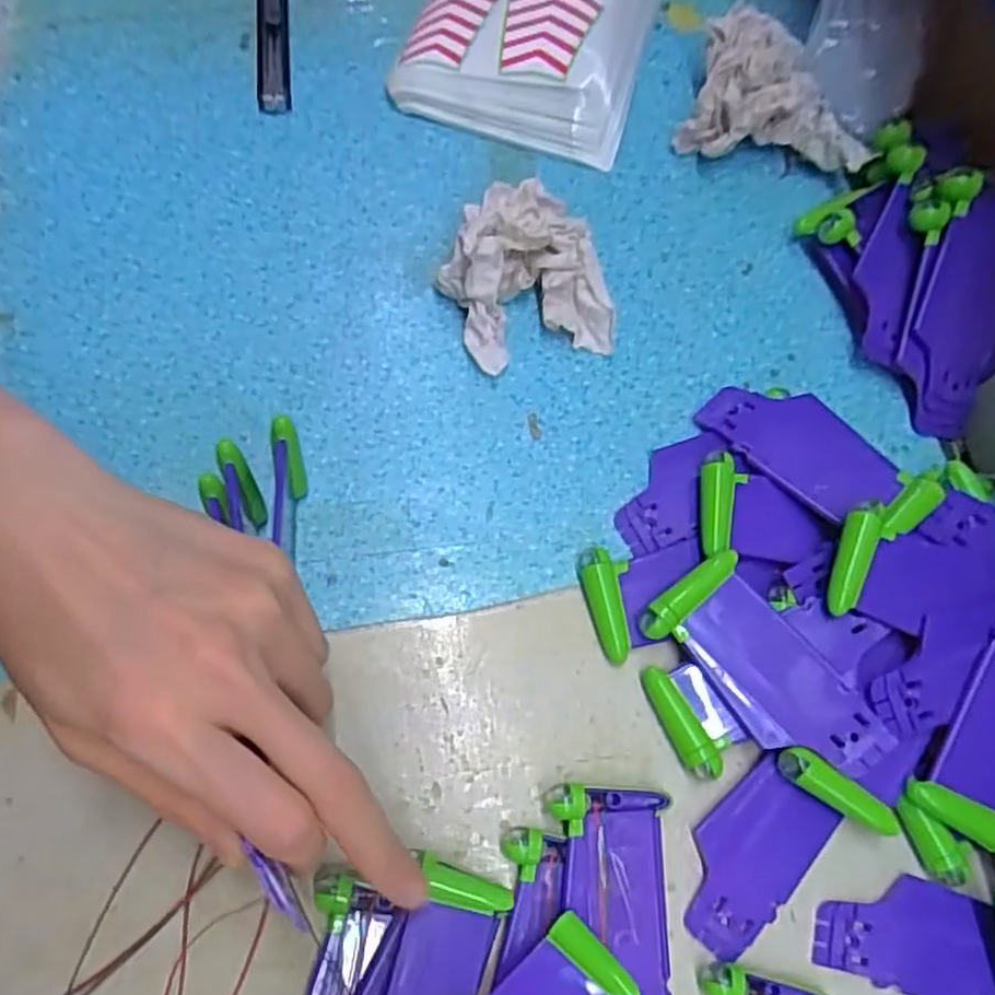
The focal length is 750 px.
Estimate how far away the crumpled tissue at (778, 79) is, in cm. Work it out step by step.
Edges: (673, 146), (865, 146)
Physical span ~ 8.8 cm
Span in pixels = 865 - 673 = 192 px
Distance from the camera = focal length * physical span / span in pixels = 750 * 8.8 / 192 = 34.4 cm
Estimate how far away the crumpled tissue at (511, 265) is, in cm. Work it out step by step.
Edges: (496, 183), (496, 377)
Physical span ~ 8.0 cm
Span in pixels = 377 - 183 = 194 px
Distance from the camera = focal length * physical span / span in pixels = 750 * 8.0 / 194 = 30.9 cm
